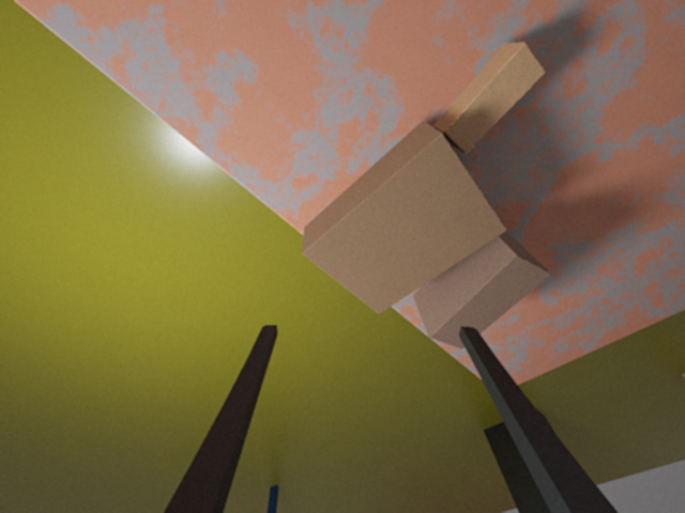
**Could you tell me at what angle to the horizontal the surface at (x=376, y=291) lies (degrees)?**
Approx. 0 deg.

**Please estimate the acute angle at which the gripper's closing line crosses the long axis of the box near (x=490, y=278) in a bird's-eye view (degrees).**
Approx. 61 deg.

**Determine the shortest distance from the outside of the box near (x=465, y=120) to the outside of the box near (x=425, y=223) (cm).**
Approx. 0.5 centimetres.

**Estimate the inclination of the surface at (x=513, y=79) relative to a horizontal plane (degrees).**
Approx. 0 deg.

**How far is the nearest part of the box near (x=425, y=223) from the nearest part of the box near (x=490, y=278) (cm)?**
Approx. 1.5 centimetres.

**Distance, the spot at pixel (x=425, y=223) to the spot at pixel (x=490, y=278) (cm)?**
Approx. 9.5 centimetres.

